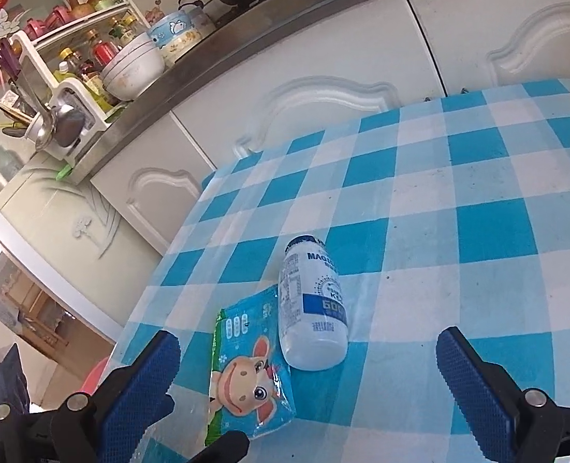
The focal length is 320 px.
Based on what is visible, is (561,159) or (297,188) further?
(297,188)

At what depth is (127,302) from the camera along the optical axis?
2.830 ft

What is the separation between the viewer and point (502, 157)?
229 mm

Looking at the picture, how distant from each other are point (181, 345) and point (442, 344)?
24.8 cm

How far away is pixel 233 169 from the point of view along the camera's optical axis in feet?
1.72

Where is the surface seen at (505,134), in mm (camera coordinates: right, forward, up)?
(212, 246, 98)

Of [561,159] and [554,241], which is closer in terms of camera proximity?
[554,241]

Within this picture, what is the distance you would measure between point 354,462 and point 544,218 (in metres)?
0.20

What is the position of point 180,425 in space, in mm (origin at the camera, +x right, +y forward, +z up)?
(-87, 212, -154)

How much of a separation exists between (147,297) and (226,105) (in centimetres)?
31.0

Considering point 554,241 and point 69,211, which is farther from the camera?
point 69,211

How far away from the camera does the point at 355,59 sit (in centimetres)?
36.4

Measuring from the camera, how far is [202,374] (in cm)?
24.1

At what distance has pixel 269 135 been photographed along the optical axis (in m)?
0.49

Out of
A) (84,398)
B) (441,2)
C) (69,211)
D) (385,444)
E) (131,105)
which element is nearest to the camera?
(84,398)

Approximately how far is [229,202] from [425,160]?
0.27m

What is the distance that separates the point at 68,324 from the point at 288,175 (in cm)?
298.7

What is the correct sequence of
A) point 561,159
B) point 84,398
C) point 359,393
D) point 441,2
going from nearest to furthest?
1. point 84,398
2. point 359,393
3. point 561,159
4. point 441,2

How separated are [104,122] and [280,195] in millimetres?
453

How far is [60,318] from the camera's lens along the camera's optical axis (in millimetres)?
2383

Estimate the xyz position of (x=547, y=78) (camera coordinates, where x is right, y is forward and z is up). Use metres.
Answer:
(0.331, 0.270, 0.204)

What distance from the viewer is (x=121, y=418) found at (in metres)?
0.07

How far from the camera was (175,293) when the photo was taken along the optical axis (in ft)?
1.15
